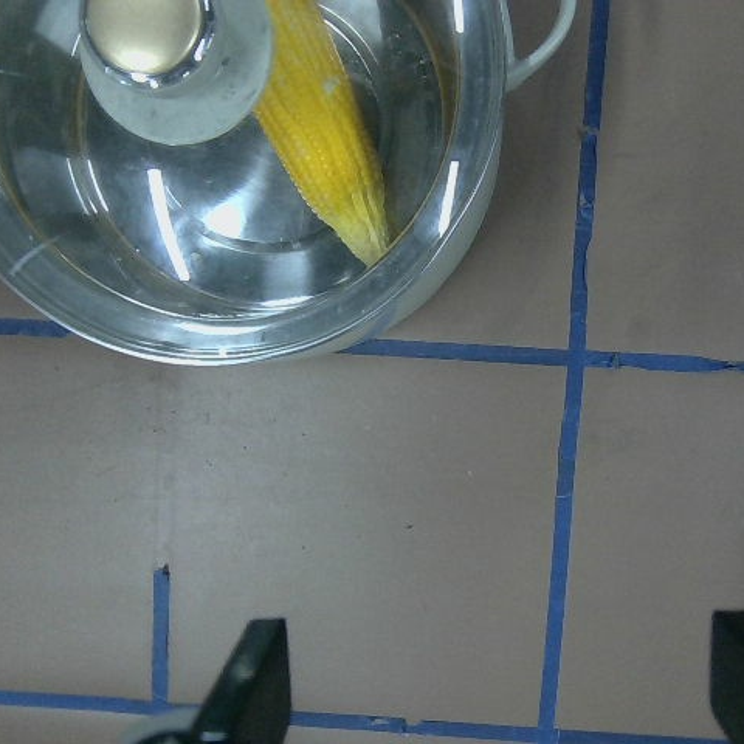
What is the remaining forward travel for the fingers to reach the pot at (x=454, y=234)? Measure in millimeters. 153 mm
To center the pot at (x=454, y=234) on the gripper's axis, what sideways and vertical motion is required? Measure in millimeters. left: 7 mm, then up: 99 mm
